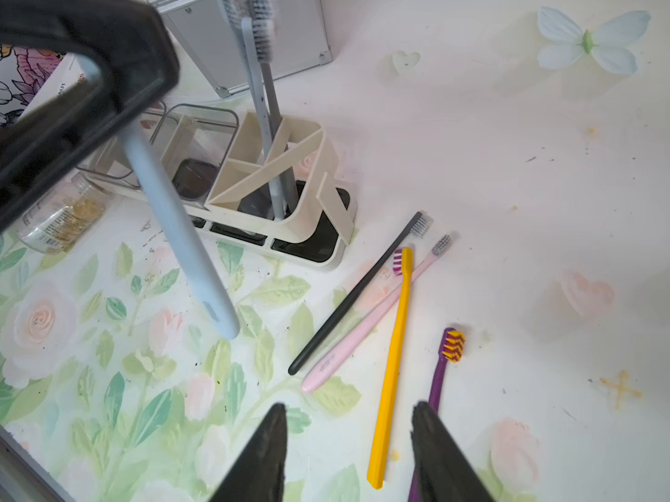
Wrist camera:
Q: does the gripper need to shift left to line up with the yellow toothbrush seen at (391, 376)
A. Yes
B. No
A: B
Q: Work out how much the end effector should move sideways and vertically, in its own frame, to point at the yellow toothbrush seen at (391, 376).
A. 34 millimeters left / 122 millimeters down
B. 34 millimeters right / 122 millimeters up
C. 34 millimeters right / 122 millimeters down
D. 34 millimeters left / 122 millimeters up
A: C
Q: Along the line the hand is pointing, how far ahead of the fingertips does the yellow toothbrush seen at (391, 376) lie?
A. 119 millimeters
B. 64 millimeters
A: A
